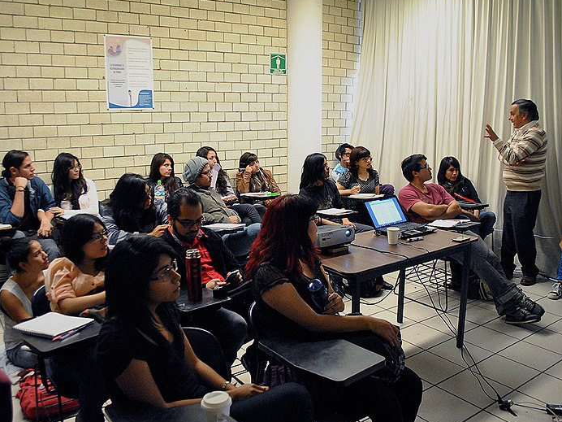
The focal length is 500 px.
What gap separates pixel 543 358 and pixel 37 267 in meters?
3.41

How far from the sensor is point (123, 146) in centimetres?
558

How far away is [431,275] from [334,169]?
2202 millimetres

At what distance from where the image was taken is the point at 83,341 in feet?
6.80

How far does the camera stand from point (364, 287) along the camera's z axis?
4.85 meters

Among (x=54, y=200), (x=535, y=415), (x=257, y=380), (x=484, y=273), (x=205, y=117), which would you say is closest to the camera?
(x=257, y=380)

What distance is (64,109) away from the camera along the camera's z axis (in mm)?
5180

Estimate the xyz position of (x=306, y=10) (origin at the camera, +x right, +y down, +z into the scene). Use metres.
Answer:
(0.33, -2.57, 6.46)

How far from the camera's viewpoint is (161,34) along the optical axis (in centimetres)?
570

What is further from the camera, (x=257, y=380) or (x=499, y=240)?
(x=499, y=240)

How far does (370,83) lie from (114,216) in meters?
4.53

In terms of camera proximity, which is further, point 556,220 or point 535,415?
point 556,220

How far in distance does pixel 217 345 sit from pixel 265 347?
0.23 m

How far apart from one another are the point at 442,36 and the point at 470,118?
1106 millimetres

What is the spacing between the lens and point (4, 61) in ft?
15.8

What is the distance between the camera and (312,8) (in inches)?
255

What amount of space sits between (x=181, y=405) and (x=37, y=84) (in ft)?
14.4

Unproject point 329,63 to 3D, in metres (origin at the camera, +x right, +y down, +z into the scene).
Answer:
(0.68, -2.08, 7.10)

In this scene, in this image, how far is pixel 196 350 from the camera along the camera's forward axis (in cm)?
212

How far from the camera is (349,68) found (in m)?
7.34

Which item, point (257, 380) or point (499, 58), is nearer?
point (257, 380)

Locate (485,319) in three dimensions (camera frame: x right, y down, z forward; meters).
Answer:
(1.72, 0.91, 4.28)

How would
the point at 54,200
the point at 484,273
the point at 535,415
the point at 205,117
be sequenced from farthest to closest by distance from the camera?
1. the point at 205,117
2. the point at 54,200
3. the point at 484,273
4. the point at 535,415
